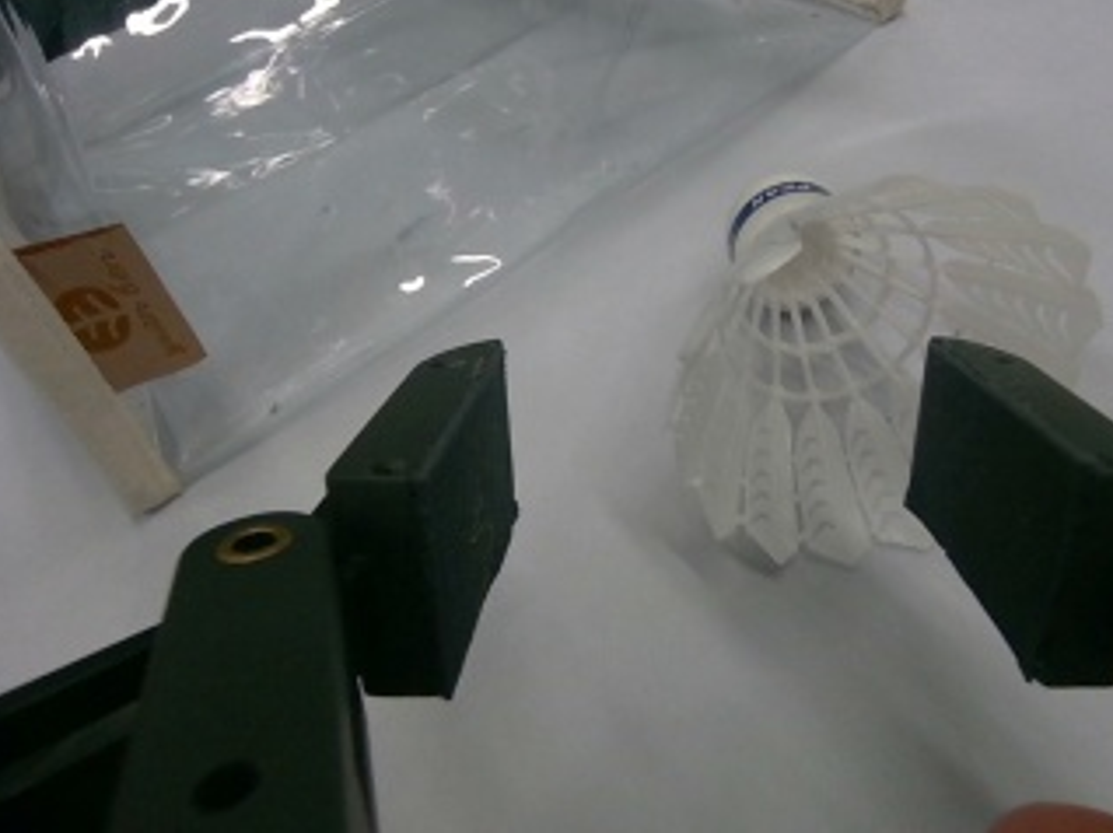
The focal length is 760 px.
Q: Which way must the brown label move to reach the shuttlecock, left or right?
A: right
Q: Do you think the brown label is too wide for the gripper fingers if they open to 3 cm? Answer yes or no.
A: no
